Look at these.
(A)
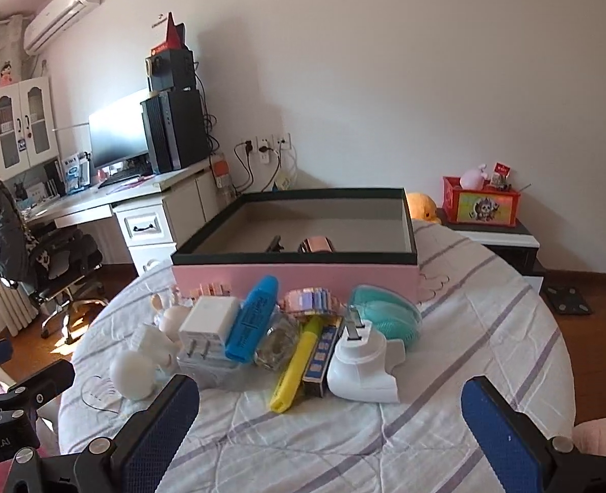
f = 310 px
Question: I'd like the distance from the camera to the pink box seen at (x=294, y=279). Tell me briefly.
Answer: 32.2 cm or so.

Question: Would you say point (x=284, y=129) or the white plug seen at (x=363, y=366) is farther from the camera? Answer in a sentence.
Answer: The more distant is point (x=284, y=129).

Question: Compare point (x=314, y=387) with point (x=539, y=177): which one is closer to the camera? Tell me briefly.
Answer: Closer: point (x=314, y=387)

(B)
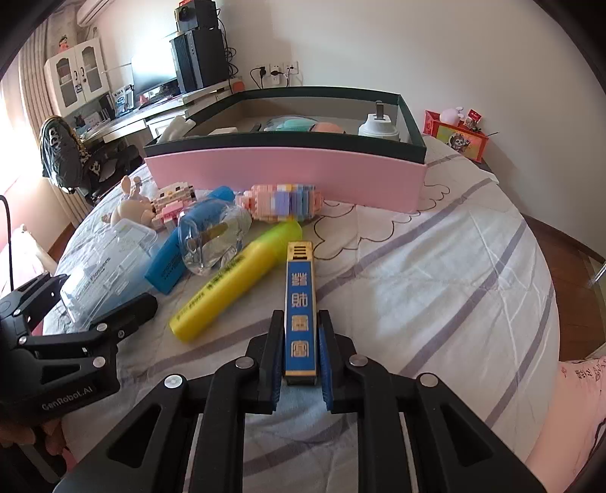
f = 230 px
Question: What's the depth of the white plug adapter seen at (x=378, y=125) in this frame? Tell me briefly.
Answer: Somewhere near 16.6 cm.

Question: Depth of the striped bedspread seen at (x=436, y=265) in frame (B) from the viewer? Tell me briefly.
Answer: About 13.5 cm.

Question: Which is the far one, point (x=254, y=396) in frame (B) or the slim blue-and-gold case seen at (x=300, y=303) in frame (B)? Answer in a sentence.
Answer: My answer is the slim blue-and-gold case seen at (x=300, y=303) in frame (B).

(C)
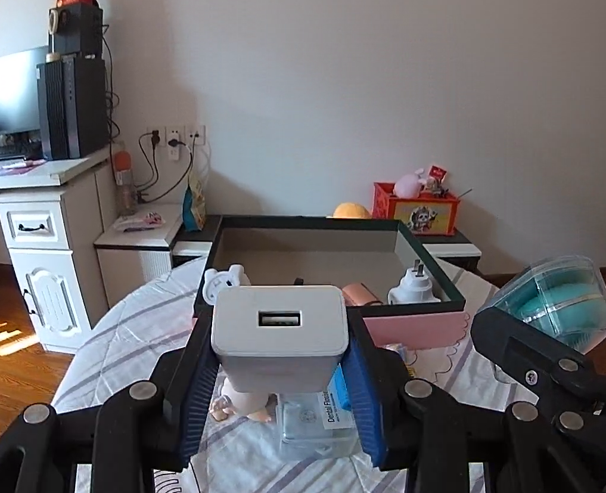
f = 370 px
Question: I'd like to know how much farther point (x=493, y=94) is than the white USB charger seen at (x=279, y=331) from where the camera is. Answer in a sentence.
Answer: It's 135.1 cm deeper.

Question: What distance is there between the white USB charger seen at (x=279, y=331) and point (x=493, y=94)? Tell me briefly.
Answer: Estimated: 178.4 cm.

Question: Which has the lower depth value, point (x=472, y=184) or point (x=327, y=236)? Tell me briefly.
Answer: point (x=327, y=236)

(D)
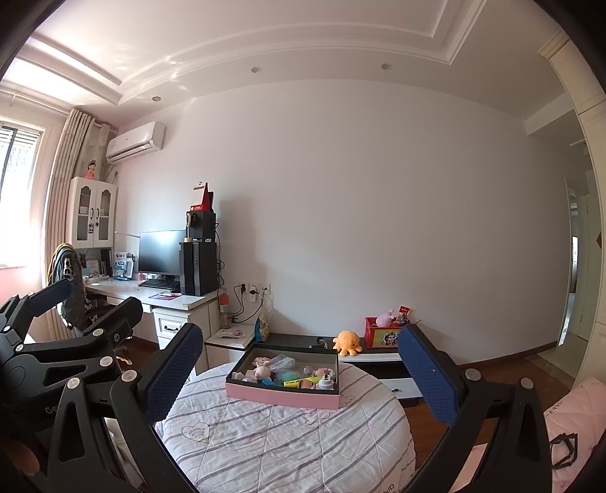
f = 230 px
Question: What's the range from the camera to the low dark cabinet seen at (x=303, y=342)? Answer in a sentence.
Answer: It's about 159.7 cm away.

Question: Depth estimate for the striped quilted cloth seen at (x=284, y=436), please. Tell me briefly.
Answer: Roughly 37.5 cm from the viewpoint.

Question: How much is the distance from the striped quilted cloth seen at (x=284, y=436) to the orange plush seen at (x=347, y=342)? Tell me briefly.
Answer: Best guess: 108.0 cm.

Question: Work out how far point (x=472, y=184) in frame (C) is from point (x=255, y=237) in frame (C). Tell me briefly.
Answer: 141.8 cm or so.

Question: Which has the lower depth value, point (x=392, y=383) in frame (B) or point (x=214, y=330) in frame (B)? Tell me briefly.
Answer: point (x=392, y=383) in frame (B)

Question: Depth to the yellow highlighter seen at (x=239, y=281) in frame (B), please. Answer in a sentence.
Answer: It's about 12.3 cm away.

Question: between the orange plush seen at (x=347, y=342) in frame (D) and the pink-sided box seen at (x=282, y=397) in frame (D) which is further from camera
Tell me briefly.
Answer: the orange plush

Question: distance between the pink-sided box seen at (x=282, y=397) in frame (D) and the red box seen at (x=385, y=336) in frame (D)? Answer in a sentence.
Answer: It's about 115.7 cm.

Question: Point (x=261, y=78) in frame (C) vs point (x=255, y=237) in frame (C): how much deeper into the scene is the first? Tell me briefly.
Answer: 80.5 cm behind.

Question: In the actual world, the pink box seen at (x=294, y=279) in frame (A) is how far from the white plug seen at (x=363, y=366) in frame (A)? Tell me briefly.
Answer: About 14.3 cm, straight-line.

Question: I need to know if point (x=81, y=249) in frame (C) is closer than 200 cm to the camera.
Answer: yes

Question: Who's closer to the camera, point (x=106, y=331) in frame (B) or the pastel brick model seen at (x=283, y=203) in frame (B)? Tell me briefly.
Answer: point (x=106, y=331) in frame (B)

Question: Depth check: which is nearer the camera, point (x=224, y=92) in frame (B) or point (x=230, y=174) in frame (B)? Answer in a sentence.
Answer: Point (x=230, y=174) in frame (B) sits closer.

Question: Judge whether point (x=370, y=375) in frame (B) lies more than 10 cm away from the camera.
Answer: no

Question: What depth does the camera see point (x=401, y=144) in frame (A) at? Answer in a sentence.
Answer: The depth is 135.9 cm.

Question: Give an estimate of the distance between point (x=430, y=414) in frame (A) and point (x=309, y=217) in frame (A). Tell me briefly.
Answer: Close to 39.8 cm.

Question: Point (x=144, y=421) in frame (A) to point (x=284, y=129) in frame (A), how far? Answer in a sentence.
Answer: I get 151.1 cm.

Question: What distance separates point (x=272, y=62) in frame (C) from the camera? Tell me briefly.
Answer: 133.0 cm or so.

